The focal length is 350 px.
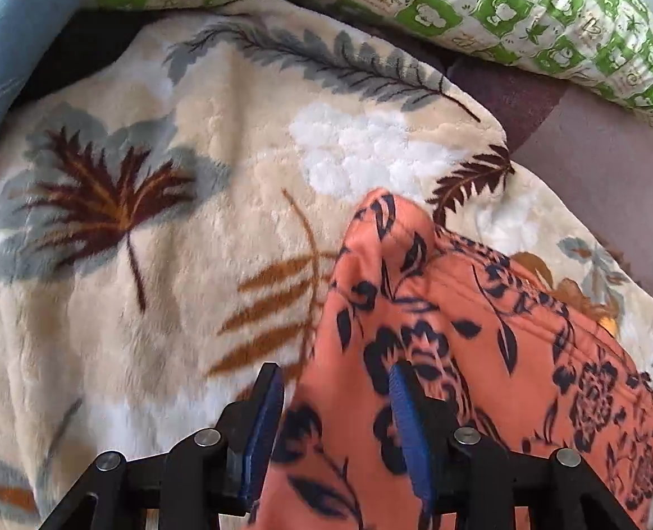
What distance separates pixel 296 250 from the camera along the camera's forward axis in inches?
8.16

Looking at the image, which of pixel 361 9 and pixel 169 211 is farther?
pixel 361 9

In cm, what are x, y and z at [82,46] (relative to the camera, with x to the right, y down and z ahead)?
(-18.6, -16.9, 17.7)

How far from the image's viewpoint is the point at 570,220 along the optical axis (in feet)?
1.132

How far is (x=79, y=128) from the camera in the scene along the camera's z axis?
17.8 cm

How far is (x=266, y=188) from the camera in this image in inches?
8.48

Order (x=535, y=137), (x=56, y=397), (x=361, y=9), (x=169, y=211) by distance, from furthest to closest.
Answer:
(x=535, y=137)
(x=361, y=9)
(x=169, y=211)
(x=56, y=397)

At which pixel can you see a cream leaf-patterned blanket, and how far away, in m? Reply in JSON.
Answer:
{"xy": [135, 263], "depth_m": 0.166}

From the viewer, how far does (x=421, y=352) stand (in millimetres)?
179

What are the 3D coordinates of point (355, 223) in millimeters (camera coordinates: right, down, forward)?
(16, -24, 201)

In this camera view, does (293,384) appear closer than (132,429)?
No

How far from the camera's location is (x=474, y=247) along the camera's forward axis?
23.2 cm

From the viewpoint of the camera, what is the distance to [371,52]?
0.813 ft

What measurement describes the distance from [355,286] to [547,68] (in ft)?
0.969

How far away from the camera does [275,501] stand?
116 mm

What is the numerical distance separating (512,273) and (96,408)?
0.280 meters

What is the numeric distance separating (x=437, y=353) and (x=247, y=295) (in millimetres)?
109

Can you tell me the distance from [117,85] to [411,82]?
0.774 ft
